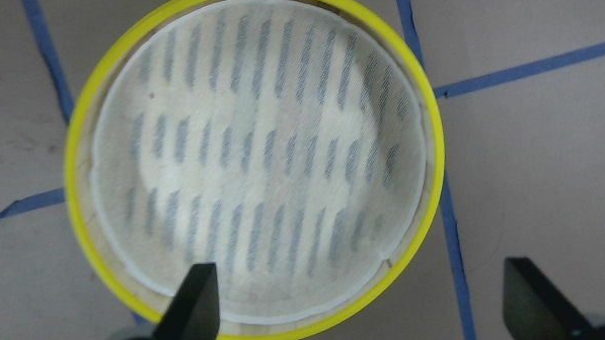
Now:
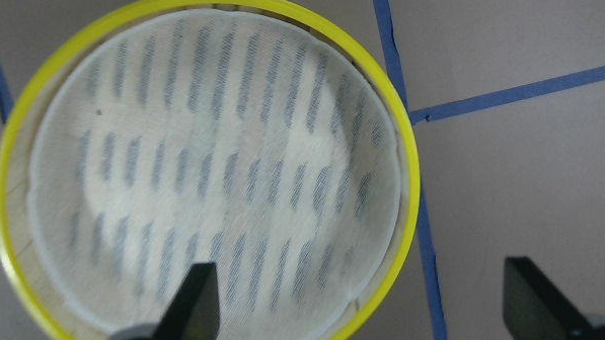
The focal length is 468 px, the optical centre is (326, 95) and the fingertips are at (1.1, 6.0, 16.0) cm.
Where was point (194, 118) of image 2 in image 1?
[236, 99]
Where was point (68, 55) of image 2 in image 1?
[126, 44]
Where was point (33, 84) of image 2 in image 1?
[98, 71]
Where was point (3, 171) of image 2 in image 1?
[73, 148]
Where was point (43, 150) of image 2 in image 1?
[102, 131]
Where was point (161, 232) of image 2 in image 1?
[209, 204]
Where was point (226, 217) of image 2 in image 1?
[267, 188]
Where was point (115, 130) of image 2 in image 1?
[166, 111]
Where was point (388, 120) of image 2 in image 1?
[412, 95]
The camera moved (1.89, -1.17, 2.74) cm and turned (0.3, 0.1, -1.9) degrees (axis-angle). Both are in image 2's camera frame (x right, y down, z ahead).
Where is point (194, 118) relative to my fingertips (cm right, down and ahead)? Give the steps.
Match in image 1: (236, 99)
Lens distortion: small
Without the rotation = (236, 99) rotated by (-0.3, -0.1, 1.9) degrees = (235, 98)
Parallax in x = 235 - 194 = 41 px
Pixels from centre = 235 - 326 = -91 px
Depth = (focal length * move right - pixels from centre * move ahead) / parallax = (468 * 1.89 - (-91) * 2.74) / 41 = (884.52 - (-249.34)) / 41 = 1133.86 / 41 = 27.7 cm
Right of the camera = (x - centre x) * depth / focal length = (194 - 326) * 27.7 / 468 = -7.8 cm
Down from the camera = (y - centre y) * depth / focal length = (118 - 95) * 27.7 / 468 = 1.4 cm
From the fingertips = (right, down, depth) - fingertips = (-7.8, 1.4, 27.7) - (1.1, 6.0, 16.0) = (-8.9, -4.6, 11.7) cm
Would the fingertips close on that exact spot? no
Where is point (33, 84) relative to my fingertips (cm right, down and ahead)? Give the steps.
Match in image 1: (98, 71)
Lens distortion: small
Without the rotation = (98, 71) rotated by (-0.3, -0.1, 1.9) degrees = (98, 66)
Parallax in x = 98 - 33 = 65 px
Pixels from centre = 98 - 326 = -228 px
Depth = (focal length * move right - pixels from centre * move ahead) / parallax = (468 * 1.89 - (-228) * 2.74) / 65 = (884.52 - (-624.72)) / 65 = 1509.24 / 65 = 23.2 cm
Right of the camera = (x - centre x) * depth / focal length = (33 - 326) * 23.2 / 468 = -14.5 cm
Down from the camera = (y - centre y) * depth / focal length = (84 - 95) * 23.2 / 468 = -0.5 cm
From the fingertips = (right, down, depth) - fingertips = (-14.5, -0.5, 23.2) - (1.1, 6.0, 16.0) = (-15.6, -6.5, 7.2) cm
Would the fingertips close on that exact spot? no
